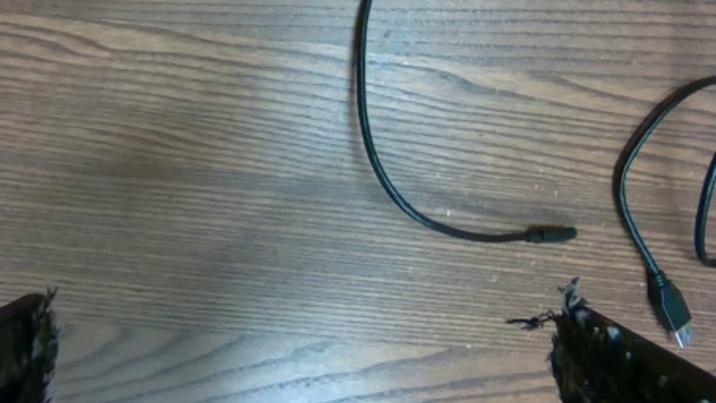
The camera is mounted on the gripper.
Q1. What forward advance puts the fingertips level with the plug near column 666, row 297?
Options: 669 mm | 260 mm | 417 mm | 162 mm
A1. 162 mm

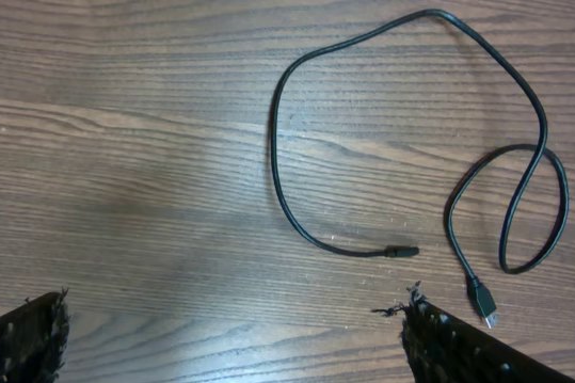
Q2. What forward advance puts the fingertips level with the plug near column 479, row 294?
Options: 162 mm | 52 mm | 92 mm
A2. 162 mm

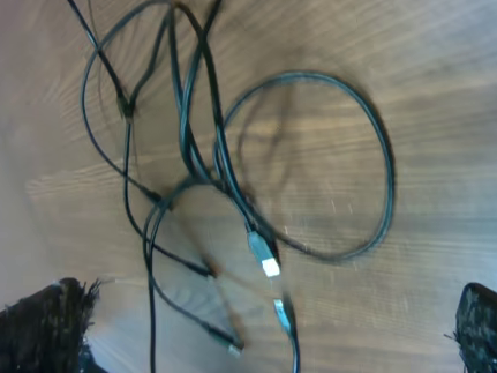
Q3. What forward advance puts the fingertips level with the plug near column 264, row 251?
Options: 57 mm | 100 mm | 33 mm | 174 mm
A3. 174 mm

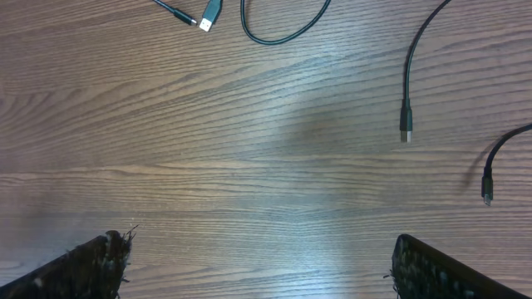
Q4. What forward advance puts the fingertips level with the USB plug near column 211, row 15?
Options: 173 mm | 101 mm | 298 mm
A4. 298 mm

